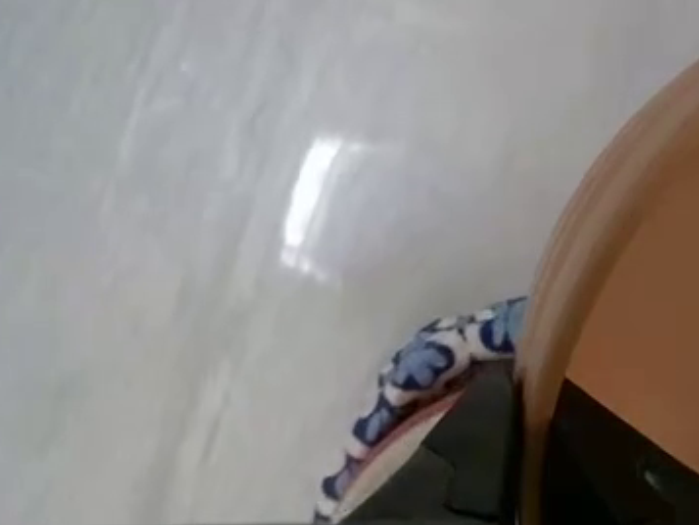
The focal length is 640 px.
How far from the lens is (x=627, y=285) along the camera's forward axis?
11.2 cm

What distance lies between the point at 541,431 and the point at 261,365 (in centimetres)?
23.8

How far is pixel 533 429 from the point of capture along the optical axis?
3.28 inches

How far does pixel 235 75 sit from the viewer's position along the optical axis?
317mm

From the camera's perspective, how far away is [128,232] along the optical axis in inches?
12.64

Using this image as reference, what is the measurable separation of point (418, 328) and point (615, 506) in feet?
0.81

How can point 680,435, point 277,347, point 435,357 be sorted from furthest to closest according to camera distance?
point 277,347 > point 435,357 > point 680,435

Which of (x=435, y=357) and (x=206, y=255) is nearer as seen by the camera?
(x=435, y=357)

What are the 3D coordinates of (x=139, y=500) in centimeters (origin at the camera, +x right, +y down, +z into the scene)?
(-9.8, 11.4, 31.8)

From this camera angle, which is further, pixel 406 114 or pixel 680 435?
pixel 406 114

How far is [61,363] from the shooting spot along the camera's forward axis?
0.32 meters

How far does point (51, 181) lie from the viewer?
1.068ft

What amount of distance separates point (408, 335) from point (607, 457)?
0.24 m

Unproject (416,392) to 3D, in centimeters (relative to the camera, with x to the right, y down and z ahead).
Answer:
(2.5, 4.7, 22.8)

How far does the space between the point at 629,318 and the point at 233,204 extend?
23.2cm

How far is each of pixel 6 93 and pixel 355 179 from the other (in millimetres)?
165

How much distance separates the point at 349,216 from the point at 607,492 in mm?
258

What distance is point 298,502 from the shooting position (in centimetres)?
31.0

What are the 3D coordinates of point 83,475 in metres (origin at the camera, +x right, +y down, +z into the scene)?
(-0.123, 0.101, 0.320)

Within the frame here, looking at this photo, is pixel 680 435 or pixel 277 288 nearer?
pixel 680 435

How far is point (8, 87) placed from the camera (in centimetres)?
32.7

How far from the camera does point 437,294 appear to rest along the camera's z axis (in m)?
0.31

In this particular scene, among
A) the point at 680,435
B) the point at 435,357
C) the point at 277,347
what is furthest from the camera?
the point at 277,347
